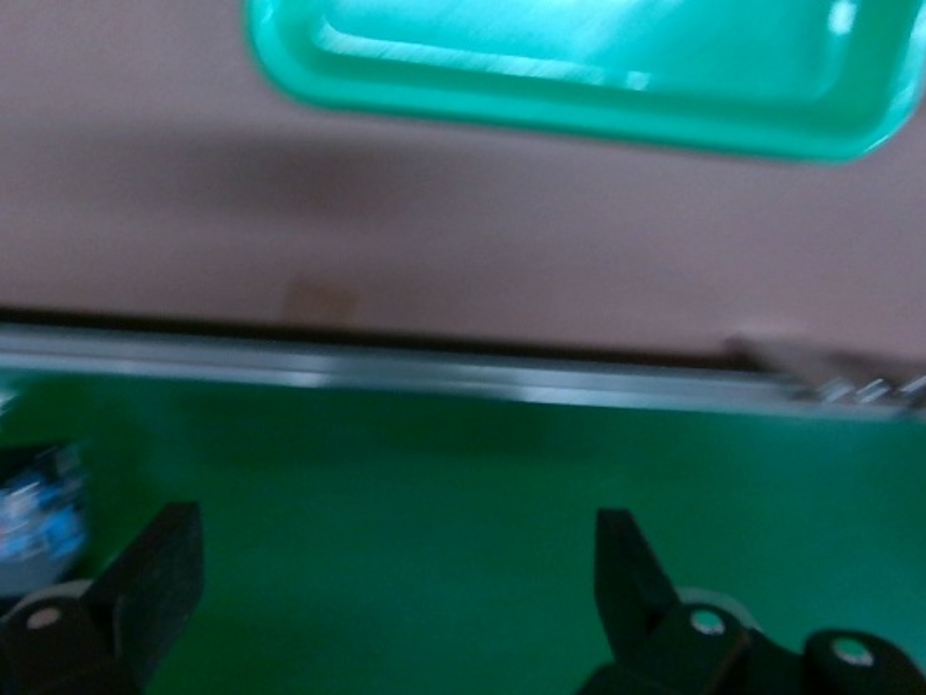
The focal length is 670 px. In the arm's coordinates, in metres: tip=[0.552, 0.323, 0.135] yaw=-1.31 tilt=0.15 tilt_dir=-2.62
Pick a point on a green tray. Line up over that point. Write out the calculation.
Green tray: at (740, 7)
Going straight down, the gripper lands at: (407, 403)
Gap right in the image ≈ 0.135 m
Gap up in the image ≈ 0.135 m
Image right, in the arm's axes = (cos(yaw), sin(yaw)) = (cos(-1.31), sin(-1.31)) = (0.258, -0.966)
Image up, in the arm's axes = (-sin(yaw), cos(yaw)) = (0.966, 0.258)
Move = gap right · image right + gap up · image up = 0.135 · (0.258, -0.966) + 0.135 · (0.966, 0.258) = (0.165, -0.096) m
Goal = tip + move = (0.552, 0.323) + (0.165, -0.096) = (0.717, 0.227) m
Distance to move = √(0.165² + (-0.096)²) = 0.191 m
Lined up before moving (within 0.02 m)? 0.191 ≥ 0.02, so no
